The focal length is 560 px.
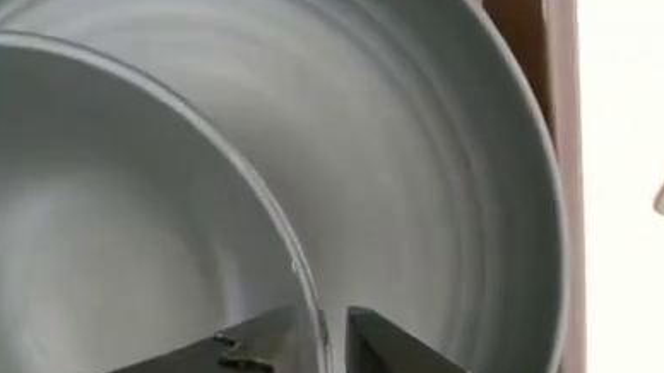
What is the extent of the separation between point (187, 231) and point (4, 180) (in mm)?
55

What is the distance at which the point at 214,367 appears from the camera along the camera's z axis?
74mm

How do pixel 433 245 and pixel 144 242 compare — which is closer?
pixel 144 242

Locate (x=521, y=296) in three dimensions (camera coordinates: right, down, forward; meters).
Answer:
(0.057, 0.034, 0.174)

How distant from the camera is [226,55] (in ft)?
0.62

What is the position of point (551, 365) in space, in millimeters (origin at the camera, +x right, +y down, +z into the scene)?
(64, 52, 164)

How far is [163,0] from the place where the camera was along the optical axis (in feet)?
0.62

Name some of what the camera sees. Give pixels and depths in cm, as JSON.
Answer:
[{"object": "plate", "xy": [457, 130], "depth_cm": 18.4}]

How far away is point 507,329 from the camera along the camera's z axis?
174 mm

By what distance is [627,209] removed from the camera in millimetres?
195

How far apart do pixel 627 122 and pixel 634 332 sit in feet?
0.23

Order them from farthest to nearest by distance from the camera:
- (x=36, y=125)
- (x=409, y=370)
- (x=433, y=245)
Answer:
(x=433, y=245)
(x=36, y=125)
(x=409, y=370)

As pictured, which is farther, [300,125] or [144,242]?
[300,125]

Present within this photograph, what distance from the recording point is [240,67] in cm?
19.0

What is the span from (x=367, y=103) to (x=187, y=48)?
0.06 m

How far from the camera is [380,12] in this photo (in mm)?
184

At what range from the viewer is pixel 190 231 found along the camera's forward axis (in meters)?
0.16

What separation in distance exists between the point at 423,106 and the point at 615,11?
0.07m
